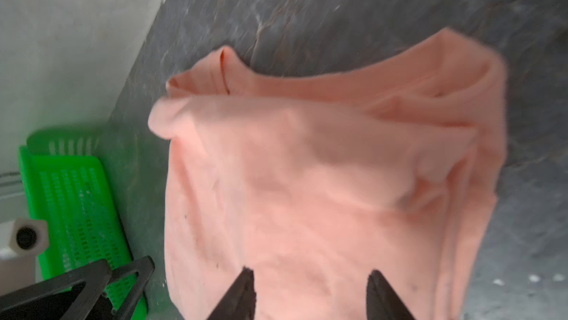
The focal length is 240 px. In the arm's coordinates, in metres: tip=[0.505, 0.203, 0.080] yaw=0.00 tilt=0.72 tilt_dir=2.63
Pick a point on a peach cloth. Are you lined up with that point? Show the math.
Peach cloth: pixel (375, 169)
Spot straight below the gripper: (352, 239)
Gap right in the picture ≈ 0.014 m
Gap up in the picture ≈ 0.039 m
Picture right, in the arm's axes = (cos(yaw), sin(yaw)) = (cos(0.00), sin(0.00)) = (1.000, 0.000)
Picture up, in the arm's axes = (-sin(yaw), cos(yaw)) = (0.000, 1.000)
Move = gap right · picture right + gap up · picture up = 0.014 · (1.000, 0.000) + 0.039 · (0.000, 1.000) = (0.014, 0.039) m
Target = tip + move = (0.505, 0.203) + (0.014, 0.039) = (0.519, 0.242) m
Distance to move = √(0.014² + 0.039²) = 0.041 m
Lined up (within 0.02 m)? 0.041 ≥ 0.02, so no
